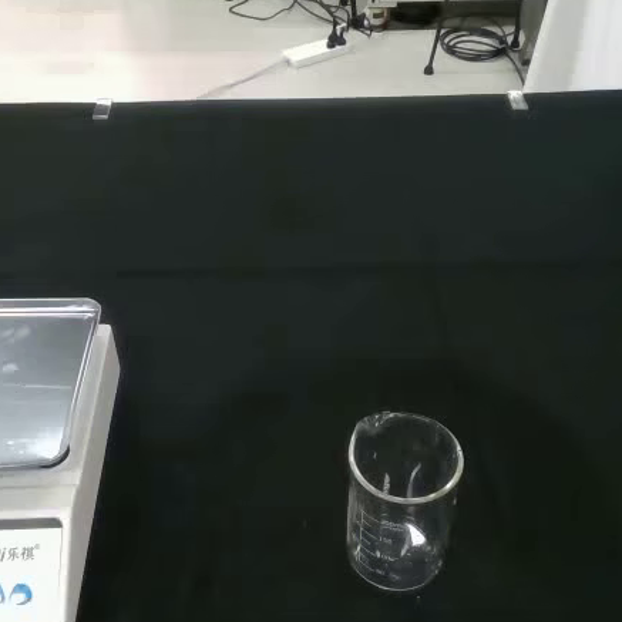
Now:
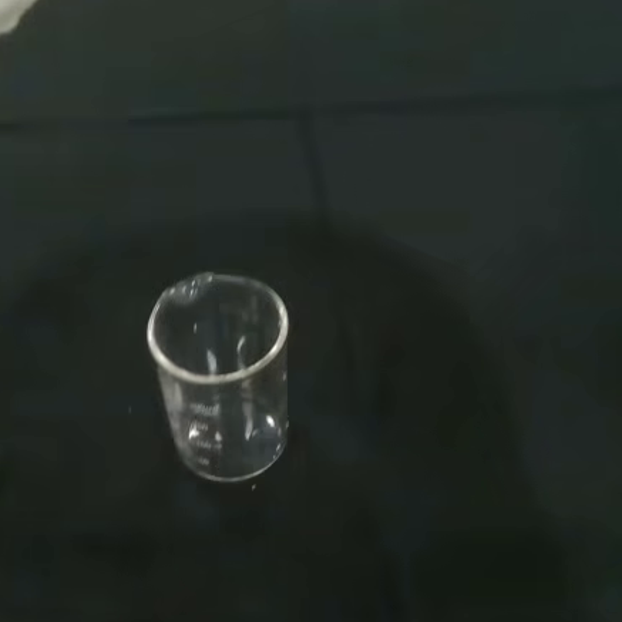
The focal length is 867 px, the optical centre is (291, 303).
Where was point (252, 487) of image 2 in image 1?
[417, 597]
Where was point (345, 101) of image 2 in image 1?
[465, 261]
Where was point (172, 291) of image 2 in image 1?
[365, 422]
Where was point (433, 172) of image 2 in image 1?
[549, 327]
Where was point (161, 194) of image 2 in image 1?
[315, 337]
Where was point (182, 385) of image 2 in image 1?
[372, 503]
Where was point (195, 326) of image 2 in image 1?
[375, 454]
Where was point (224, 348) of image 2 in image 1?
[400, 473]
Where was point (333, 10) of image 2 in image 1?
[447, 182]
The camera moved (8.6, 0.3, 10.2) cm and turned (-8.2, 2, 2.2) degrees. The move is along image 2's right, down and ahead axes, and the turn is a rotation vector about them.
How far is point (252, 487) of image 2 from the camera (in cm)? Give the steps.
Same point in image 1: (417, 597)
Lens distortion: small
With the camera's turn undone = (417, 597) rotated by (8.2, -2, -2.2) degrees = (391, 459)
Parallax in x = 391 - 252 = 139 px
Pixels from centre = 391 - 291 = 100 px
Depth = (focal length * move right - pixels from centre * move ahead) / parallax = (867 * 8.6 - 100 * 10.2) / 139 = (7456.2 - 1020) / 139 = 6436.2 / 139 = 46.3 cm
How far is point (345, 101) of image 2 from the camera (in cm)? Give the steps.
Same point in image 1: (465, 261)
Lens distortion: small
With the camera's turn undone = (465, 261) rotated by (8.2, -2, -2.2) degrees = (432, 129)
Parallax in x = 432 - 345 = 87 px
Pixels from centre = 432 - 291 = 141 px
Depth = (focal length * move right - pixels from centre * move ahead) / parallax = (867 * 8.6 - 141 * 10.2) / 87 = (7456.2 - 1438.2) / 87 = 6018 / 87 = 69.2 cm
